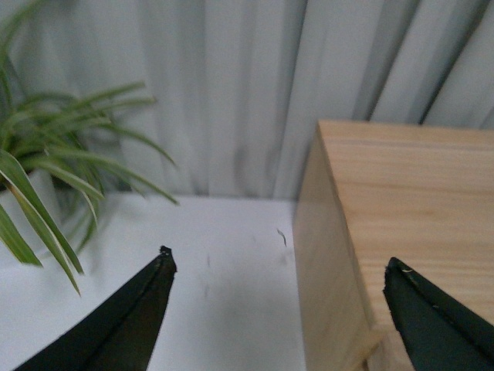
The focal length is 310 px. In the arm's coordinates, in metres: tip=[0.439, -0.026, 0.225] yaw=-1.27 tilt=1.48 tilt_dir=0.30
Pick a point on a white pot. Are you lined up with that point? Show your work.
White pot: pixel (40, 178)
Going straight down, the gripper lands: below the picture
Error right in the picture: about -0.276 m
Error up in the picture: about 0.270 m
Picture right, in the arm's axes = (cos(yaw), sin(yaw)) = (cos(-1.27), sin(-1.27)) = (0.296, -0.955)
Picture up, in the arm's axes = (-sin(yaw), cos(yaw)) = (0.955, 0.296)
Move = error right * picture right + error up * picture up = -0.276 * (0.296, -0.955) + 0.270 * (0.955, 0.296) = (0.176, 0.344) m
New position = tip + move = (0.439, -0.026) + (0.176, 0.344) = (0.615, 0.318) m
Distance to move = sqrt(0.176^2 + 0.344^2) = 0.386 m
Lined up (within 0.02 m)? 0.386 >= 0.02, so no
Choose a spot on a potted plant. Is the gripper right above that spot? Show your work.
Potted plant: pixel (43, 125)
Going straight down, the gripper lands: below the picture
Error right in the picture: about -0.284 m
Error up in the picture: about 0.322 m
Picture right, in the arm's axes = (cos(yaw), sin(yaw)) = (cos(-1.27), sin(-1.27)) = (0.296, -0.955)
Picture up, in the arm's axes = (-sin(yaw), cos(yaw)) = (0.955, 0.296)
Move = error right * picture right + error up * picture up = -0.284 * (0.296, -0.955) + 0.322 * (0.955, 0.296) = (0.223, 0.367) m
New position = tip + move = (0.439, -0.026) + (0.223, 0.367) = (0.662, 0.341) m
Distance to move = sqrt(0.223^2 + 0.367^2) = 0.429 m
Lined up (within 0.02 m)? 0.429 >= 0.02, so no
